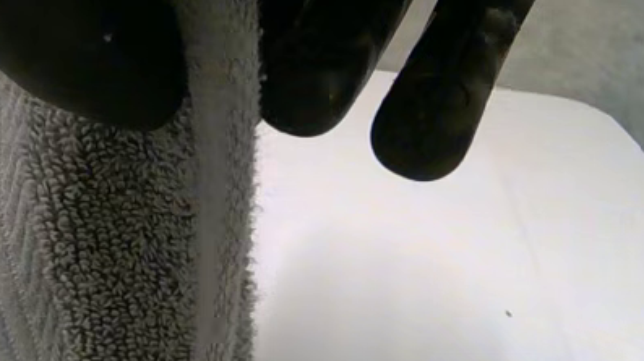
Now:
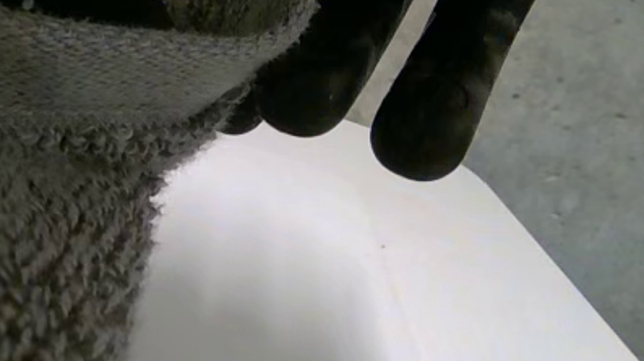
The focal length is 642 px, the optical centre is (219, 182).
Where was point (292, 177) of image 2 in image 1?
hidden
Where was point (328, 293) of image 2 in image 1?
[471, 223]
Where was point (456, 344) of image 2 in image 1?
[566, 245]
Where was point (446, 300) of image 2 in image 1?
[563, 218]
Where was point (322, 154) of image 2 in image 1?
hidden
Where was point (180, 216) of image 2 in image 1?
[364, 186]
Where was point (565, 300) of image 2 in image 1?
out of view
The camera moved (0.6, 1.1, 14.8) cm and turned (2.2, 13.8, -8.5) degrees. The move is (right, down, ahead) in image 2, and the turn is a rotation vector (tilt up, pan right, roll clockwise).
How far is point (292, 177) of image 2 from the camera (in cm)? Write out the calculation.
In image 1: hidden, so can't triangulate
Depth ≈ 36.6 cm
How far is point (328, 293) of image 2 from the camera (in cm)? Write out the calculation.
In image 1: (471, 223)
Lens distortion: small
Corrected for the turn = (471, 223) rotated by (-2.2, -13.8, 8.5) degrees = (296, 268)
Disparity in x = 296 − 328 = -32 px
Pixels from centre = 296 − 219 = 77 px
Depth = (focal length × move right − pixels from centre × move ahead) ÷ disparity = (642 × 0.6 − 77 × 14.8) ÷ (-32) = (385.2 − 1139.6) ÷ (-32) = -754.4 ÷ (-32) = 23.6 cm
